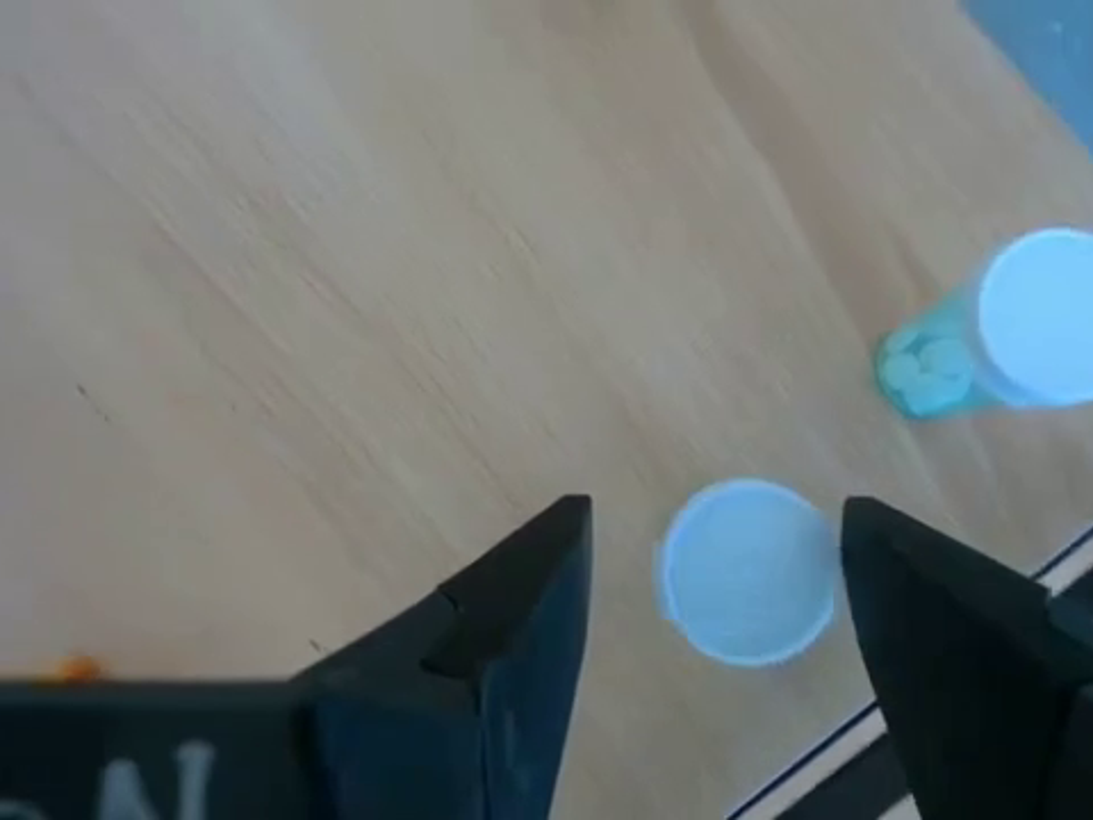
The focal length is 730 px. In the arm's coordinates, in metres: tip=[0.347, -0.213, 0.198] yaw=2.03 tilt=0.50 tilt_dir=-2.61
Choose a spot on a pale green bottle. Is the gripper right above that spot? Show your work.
Pale green bottle: at (1030, 331)
Where the gripper would land: (705, 520)
Error right in the picture ~ 0.045 m
Error up in the picture ~ 0.029 m
Picture right, in the arm's axes = (cos(yaw), sin(yaw)) = (cos(2.03), sin(2.03)) = (-0.443, 0.896)
Picture up, in the arm's axes = (-sin(yaw), cos(yaw)) = (-0.896, -0.443)
Move = error right * picture right + error up * picture up = 0.045 * (-0.443, 0.896) + 0.029 * (-0.896, -0.443) = (-0.046, 0.027) m
Goal = tip + move = (0.347, -0.213) + (-0.046, 0.027) = (0.301, -0.186) m
Length of the move = sqrt((-0.046)**2 + 0.027**2) = 0.053 m
Lined up (within 0.02 m)? 0.053 >= 0.02, so no
